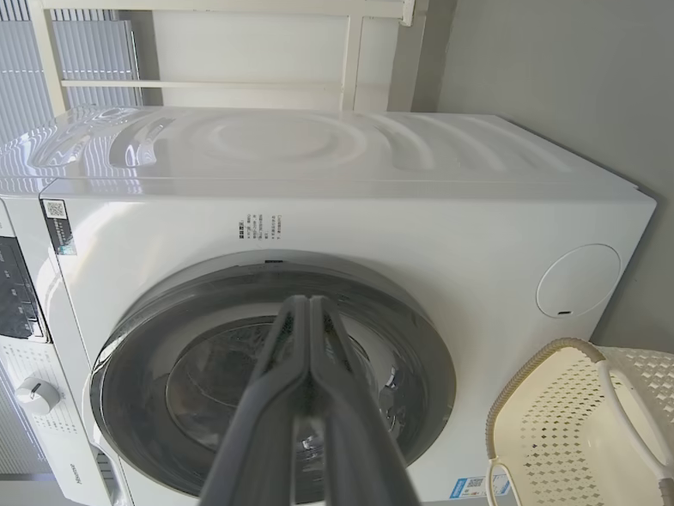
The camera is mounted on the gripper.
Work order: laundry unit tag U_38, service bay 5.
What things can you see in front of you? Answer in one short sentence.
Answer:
I can see a white front-loading washing machine, a cream basket with holes, a pale frame, a grey wall and my gripper.
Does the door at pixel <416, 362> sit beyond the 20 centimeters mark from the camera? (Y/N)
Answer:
Y
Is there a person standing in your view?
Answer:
No, there is no person in view.
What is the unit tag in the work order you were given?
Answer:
U_38
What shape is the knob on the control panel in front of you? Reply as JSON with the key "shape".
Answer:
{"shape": "round"}
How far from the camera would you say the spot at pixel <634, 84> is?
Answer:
Around 55.4 centimeters
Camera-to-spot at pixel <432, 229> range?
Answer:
Around 46.8 centimeters
